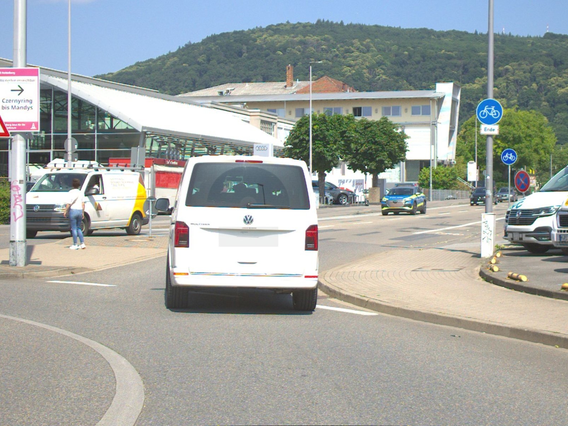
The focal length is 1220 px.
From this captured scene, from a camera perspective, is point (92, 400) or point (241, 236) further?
point (241, 236)

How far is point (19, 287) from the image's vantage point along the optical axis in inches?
736

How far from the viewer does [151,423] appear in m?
7.75

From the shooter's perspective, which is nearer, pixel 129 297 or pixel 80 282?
pixel 129 297

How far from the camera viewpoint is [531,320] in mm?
13885

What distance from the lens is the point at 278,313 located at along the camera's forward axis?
15.3m

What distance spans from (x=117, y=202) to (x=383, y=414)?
26972mm

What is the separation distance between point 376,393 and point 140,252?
63.8 feet

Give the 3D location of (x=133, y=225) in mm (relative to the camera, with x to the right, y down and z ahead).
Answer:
(-4395, 352, 35525)

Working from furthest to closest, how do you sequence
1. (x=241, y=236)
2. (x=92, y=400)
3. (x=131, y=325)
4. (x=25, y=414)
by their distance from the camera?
(x=241, y=236) → (x=131, y=325) → (x=92, y=400) → (x=25, y=414)

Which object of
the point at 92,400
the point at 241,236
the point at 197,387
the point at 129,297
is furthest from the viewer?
the point at 129,297

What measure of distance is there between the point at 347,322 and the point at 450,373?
4.18m

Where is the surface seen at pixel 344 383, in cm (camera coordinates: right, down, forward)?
(48, 135, 968)

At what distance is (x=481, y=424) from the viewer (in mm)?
8010

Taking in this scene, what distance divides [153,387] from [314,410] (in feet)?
4.55

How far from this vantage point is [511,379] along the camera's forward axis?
1008 centimetres

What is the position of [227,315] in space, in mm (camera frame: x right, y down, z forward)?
(-687, 1240, 14783)

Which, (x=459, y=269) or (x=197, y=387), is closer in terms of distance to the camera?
(x=197, y=387)

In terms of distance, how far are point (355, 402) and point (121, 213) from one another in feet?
87.3

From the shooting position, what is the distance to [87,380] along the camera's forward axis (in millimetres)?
9137

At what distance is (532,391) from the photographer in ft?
31.2

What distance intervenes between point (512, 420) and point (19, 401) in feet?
10.8

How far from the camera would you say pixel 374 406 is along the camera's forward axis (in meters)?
8.60
